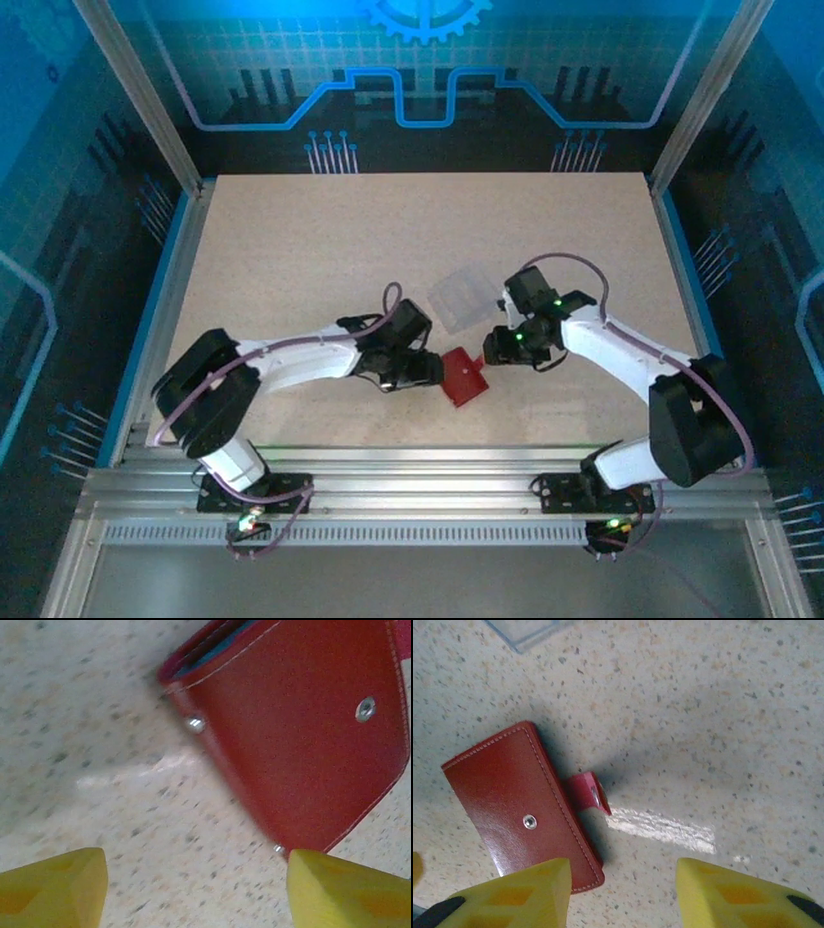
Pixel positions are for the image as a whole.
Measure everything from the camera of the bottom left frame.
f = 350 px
Input: Find the offset of the wallet at column 299, row 703 from the fingertip point, expressed in the gripper frame. Reply in plain English.
Output: 33 millimetres right, 31 millimetres up and 39 millimetres forward, relative to the hand.
Input: Find the offset of the pale stud at column 365, row 709 from the fingertip point, expressed in the gripper frame. Reply in plain English.
Output: 62 millimetres right, 24 millimetres up and 53 millimetres forward, relative to the hand.
